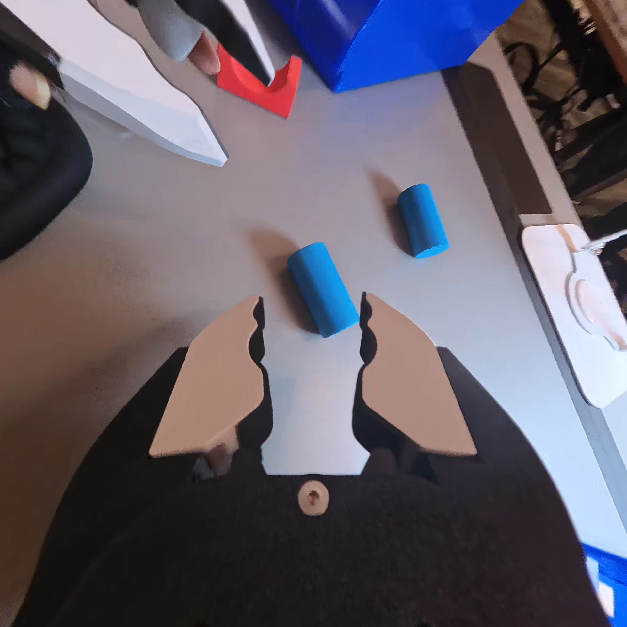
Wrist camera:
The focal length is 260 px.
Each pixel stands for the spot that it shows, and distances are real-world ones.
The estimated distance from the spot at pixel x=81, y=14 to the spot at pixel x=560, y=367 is 44 centimetres.
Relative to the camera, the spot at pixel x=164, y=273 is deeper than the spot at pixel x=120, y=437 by 10 centimetres.
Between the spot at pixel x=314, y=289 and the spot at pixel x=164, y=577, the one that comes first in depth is the spot at pixel x=164, y=577.
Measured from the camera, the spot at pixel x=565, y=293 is 33 centimetres away.
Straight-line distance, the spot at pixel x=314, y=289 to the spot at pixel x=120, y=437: 13 centimetres.
